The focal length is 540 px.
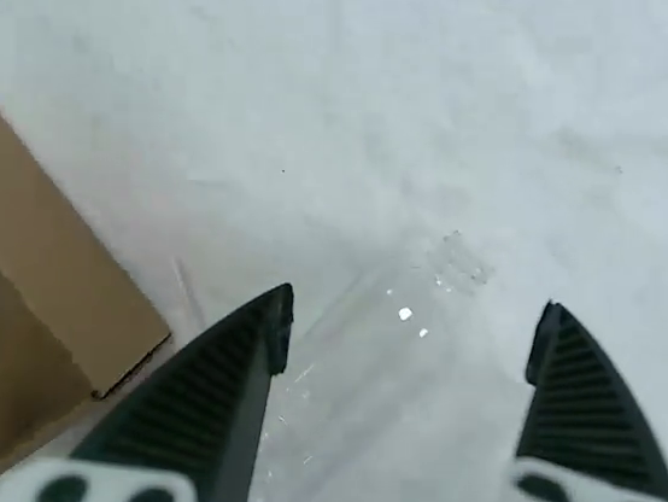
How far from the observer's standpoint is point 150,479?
77mm

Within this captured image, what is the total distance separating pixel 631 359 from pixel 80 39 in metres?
0.250

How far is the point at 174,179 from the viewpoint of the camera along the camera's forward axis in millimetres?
226

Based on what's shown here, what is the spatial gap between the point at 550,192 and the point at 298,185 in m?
0.095

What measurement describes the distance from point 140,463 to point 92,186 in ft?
0.593

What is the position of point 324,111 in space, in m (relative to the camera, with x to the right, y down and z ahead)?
(-0.003, -0.054, 0.209)

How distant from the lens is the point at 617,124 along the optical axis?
18.9cm

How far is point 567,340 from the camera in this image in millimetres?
113

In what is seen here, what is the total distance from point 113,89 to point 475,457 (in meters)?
0.211

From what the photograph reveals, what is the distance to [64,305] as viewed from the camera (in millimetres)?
204

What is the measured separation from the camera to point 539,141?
195 mm

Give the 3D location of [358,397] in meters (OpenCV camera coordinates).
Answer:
(0.010, 0.061, 0.227)

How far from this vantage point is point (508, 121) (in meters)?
0.196

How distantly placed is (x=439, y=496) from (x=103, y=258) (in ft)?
0.573

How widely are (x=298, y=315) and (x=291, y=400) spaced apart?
0.124ft

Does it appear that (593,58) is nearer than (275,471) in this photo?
Yes

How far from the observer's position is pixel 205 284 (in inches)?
9.09

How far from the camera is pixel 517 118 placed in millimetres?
195

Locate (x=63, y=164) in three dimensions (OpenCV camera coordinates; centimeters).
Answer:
(-11.7, -3.7, 23.6)
